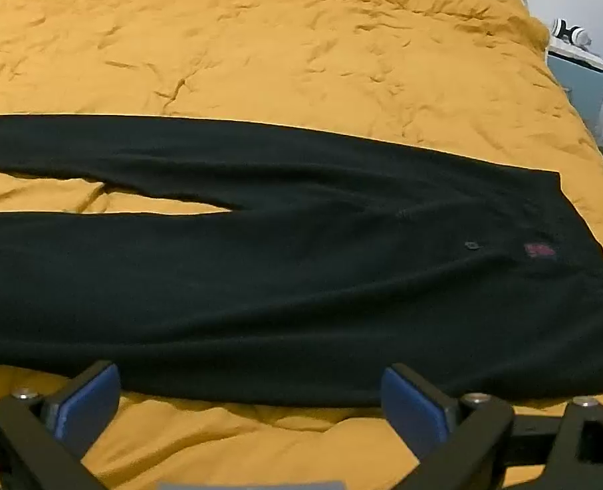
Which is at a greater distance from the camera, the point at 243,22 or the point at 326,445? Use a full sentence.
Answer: Of the point at 243,22 and the point at 326,445, the more distant from the viewpoint is the point at 243,22.
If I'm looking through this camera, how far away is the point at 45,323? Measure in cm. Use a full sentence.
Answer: The point at 45,323 appears at a camera distance of 28.0 centimeters.
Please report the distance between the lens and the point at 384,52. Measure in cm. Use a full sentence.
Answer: The camera is separated from the point at 384,52 by 95.9 centimeters.
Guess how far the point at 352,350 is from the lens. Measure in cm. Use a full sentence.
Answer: The point at 352,350 lies at roughly 30.6 centimeters from the camera.
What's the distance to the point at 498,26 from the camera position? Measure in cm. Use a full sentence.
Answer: Seen from the camera, the point at 498,26 lies at a depth of 128.2 centimeters.
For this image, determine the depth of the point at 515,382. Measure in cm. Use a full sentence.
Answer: The point at 515,382 sits 30.0 centimeters from the camera.
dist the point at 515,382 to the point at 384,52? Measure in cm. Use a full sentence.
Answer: The real-world distance between the point at 515,382 and the point at 384,52 is approximately 81.7 centimeters.
